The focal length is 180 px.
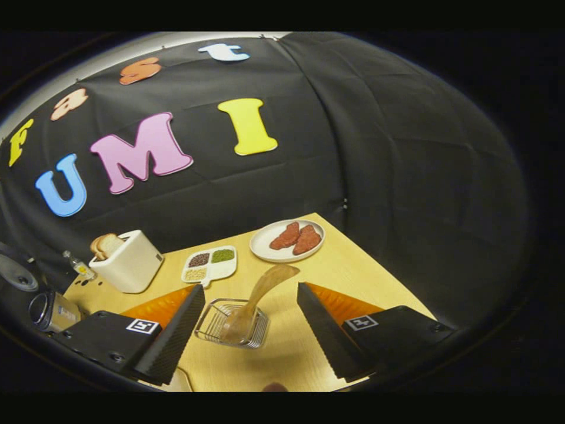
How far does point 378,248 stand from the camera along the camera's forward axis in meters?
0.730

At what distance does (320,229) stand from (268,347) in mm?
338

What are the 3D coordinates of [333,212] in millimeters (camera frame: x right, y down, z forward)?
(239, -2, 806)

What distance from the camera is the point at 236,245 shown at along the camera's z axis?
1.613 ft

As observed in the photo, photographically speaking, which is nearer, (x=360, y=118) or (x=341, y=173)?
(x=360, y=118)

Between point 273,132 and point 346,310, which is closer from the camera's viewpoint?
point 346,310

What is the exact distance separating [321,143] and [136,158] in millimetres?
692

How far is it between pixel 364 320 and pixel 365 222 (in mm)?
774

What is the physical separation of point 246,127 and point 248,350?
66.7 centimetres

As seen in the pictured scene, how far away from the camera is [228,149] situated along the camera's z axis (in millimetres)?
543

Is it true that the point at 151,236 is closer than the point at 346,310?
No

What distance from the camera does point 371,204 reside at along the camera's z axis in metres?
0.703

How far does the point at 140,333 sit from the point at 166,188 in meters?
0.604

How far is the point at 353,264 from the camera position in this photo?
33.8 cm

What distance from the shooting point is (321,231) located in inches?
17.74

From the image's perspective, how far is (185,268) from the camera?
40.4 centimetres

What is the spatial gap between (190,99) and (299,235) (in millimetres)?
605

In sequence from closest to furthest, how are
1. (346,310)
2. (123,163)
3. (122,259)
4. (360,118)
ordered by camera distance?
1. (346,310)
2. (122,259)
3. (123,163)
4. (360,118)

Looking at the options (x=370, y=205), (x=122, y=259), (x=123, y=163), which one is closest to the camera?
(x=122, y=259)

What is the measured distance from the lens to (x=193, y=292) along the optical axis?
111mm

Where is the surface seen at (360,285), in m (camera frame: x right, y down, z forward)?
(0.155, 0.148, 0.280)

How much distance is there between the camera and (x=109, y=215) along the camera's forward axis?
17.76 inches

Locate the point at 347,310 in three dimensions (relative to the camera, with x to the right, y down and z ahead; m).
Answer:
(0.047, 0.069, 0.092)
